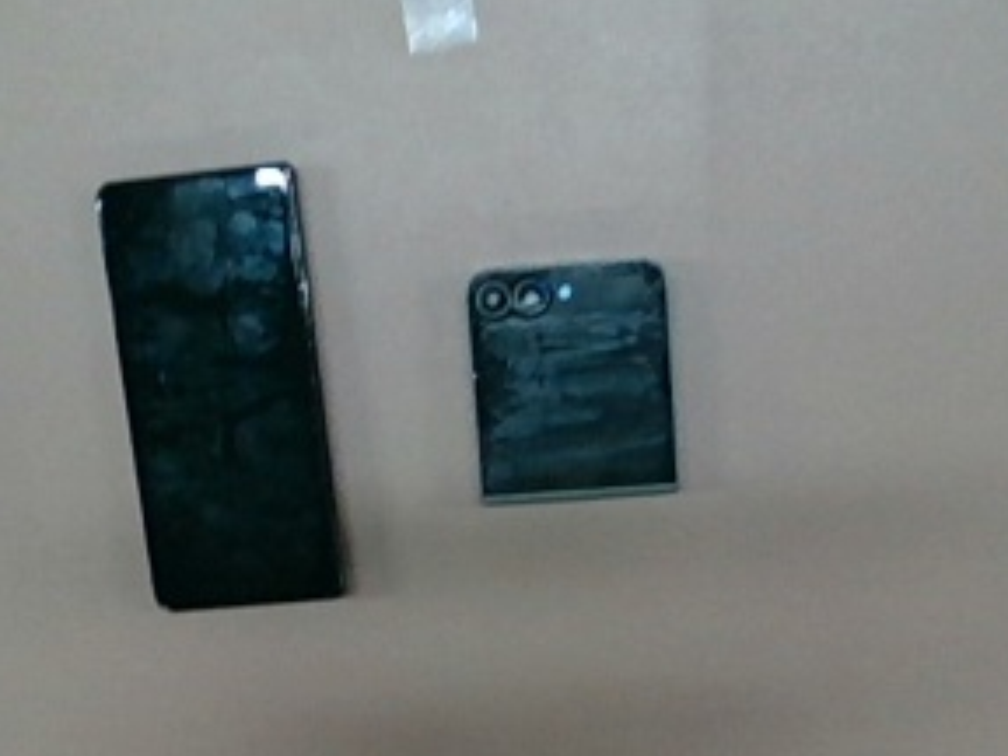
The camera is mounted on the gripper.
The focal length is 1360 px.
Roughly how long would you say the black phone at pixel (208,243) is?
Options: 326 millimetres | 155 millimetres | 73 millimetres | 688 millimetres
155 millimetres
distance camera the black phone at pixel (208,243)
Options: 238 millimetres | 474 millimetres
474 millimetres
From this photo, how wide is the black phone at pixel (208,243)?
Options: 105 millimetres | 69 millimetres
69 millimetres
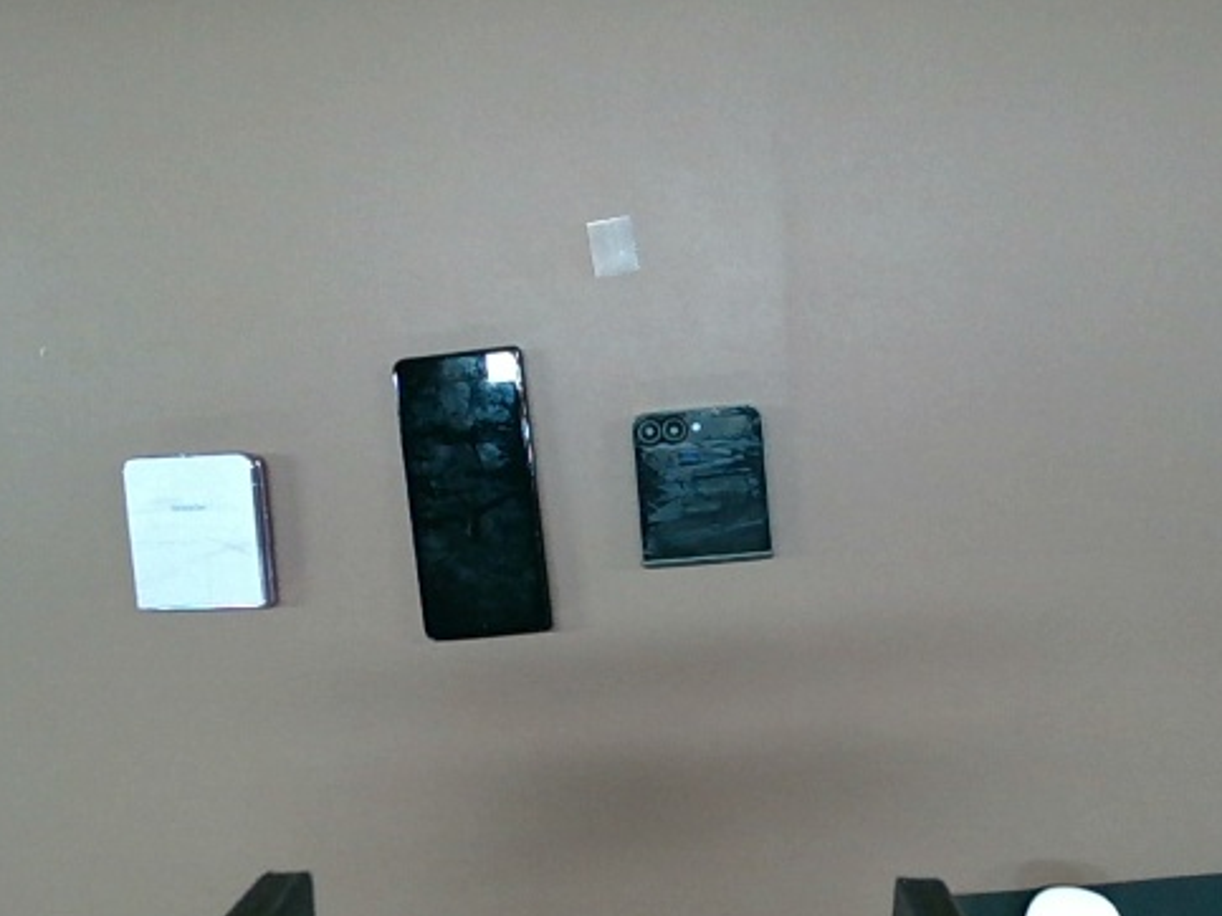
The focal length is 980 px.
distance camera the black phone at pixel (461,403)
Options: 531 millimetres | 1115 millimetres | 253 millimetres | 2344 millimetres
531 millimetres
